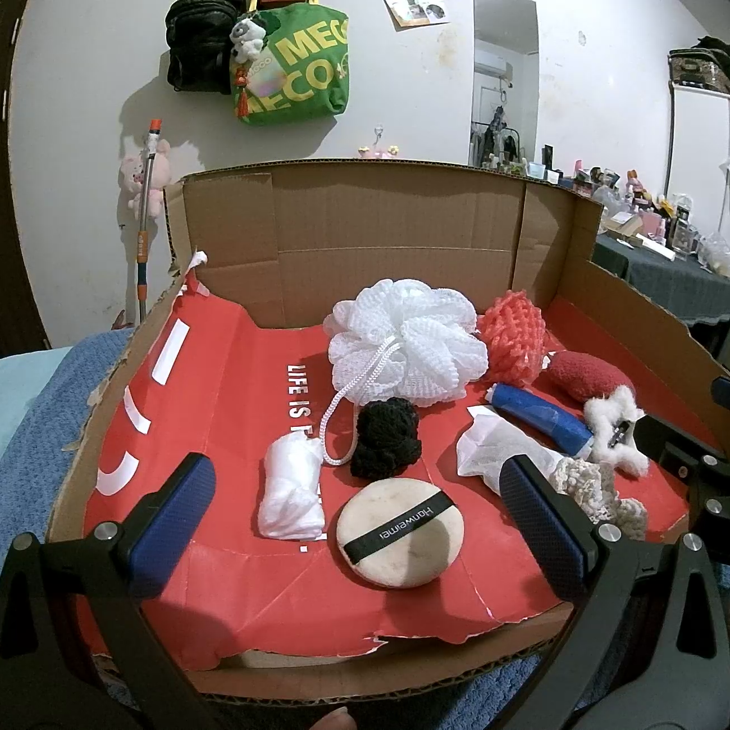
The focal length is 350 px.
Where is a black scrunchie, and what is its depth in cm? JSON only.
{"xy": [387, 447], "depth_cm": 15.6}
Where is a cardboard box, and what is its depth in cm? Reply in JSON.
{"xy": [294, 239], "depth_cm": 25.4}
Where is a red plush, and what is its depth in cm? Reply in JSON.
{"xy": [581, 373], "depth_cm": 20.7}
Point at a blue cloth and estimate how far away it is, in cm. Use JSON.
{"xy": [69, 386], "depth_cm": 21.5}
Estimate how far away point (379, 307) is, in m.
0.194
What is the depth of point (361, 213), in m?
0.251
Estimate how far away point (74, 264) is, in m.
0.953
